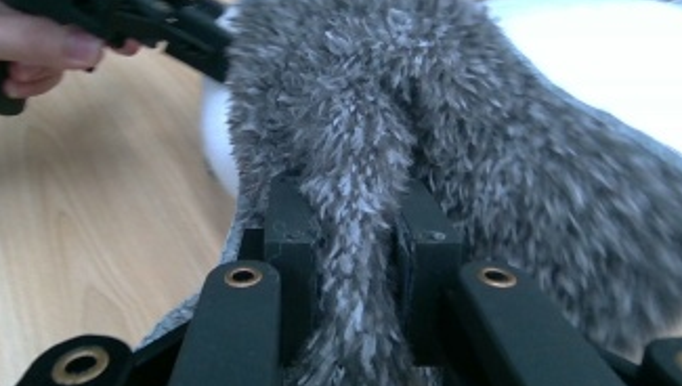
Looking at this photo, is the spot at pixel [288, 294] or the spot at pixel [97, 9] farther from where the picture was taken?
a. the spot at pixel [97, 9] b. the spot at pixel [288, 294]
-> a
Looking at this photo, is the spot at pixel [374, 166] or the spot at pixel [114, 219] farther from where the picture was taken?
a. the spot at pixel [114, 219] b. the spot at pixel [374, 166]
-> a
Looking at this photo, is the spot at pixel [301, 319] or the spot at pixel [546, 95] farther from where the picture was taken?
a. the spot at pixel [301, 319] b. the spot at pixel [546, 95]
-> b
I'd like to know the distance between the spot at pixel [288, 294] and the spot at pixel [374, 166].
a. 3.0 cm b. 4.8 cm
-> a
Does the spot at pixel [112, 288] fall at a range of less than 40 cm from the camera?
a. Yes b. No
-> a
